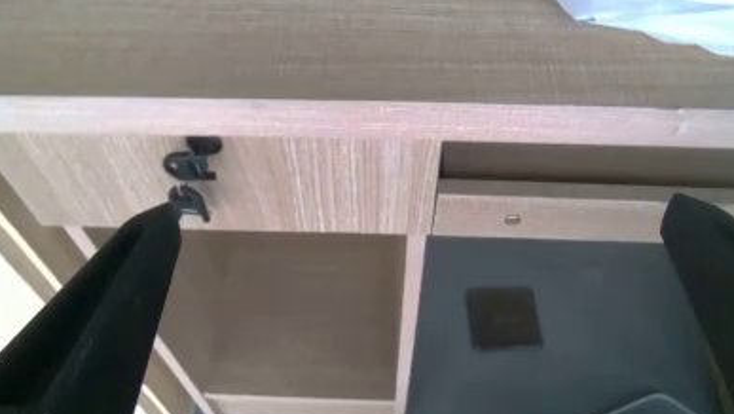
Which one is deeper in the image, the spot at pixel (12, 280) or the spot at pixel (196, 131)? spot at pixel (12, 280)
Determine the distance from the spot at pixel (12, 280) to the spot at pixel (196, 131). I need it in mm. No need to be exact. 246
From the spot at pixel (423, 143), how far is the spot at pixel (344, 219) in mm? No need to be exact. 88
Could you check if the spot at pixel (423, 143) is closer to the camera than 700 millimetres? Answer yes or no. yes
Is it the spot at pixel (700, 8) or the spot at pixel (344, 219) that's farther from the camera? spot at pixel (344, 219)
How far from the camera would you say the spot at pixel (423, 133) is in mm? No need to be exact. 328
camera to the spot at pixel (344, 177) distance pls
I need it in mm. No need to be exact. 377
